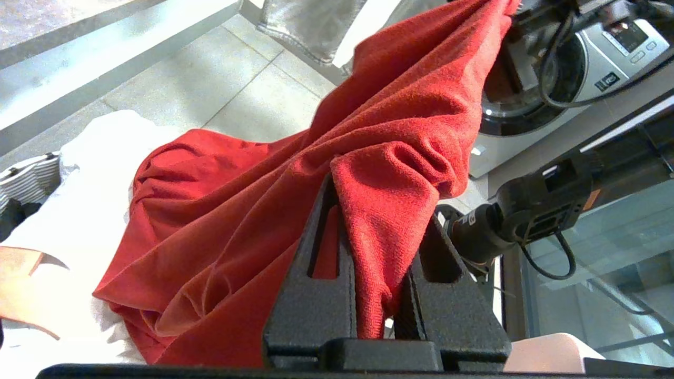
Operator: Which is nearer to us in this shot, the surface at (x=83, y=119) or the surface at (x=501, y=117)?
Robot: surface at (x=83, y=119)
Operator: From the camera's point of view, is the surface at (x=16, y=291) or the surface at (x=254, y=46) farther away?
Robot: surface at (x=254, y=46)
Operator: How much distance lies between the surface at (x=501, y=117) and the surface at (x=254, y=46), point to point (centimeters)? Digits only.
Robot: 105
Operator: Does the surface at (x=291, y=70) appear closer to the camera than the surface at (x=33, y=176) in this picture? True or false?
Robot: False
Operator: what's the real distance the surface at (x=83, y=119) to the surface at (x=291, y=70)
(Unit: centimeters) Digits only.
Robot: 79
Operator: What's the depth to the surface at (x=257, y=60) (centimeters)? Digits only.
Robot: 130
